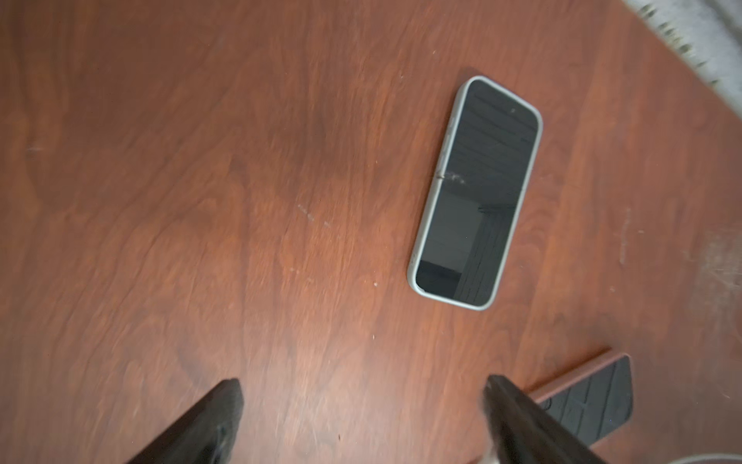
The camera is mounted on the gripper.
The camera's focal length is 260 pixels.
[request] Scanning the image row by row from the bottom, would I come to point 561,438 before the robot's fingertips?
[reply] yes
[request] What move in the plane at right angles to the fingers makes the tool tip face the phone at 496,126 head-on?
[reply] right: 3.9 inches, then up: 2.7 inches
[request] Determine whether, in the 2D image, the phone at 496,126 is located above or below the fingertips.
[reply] above
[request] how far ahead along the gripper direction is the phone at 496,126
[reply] 5.8 inches
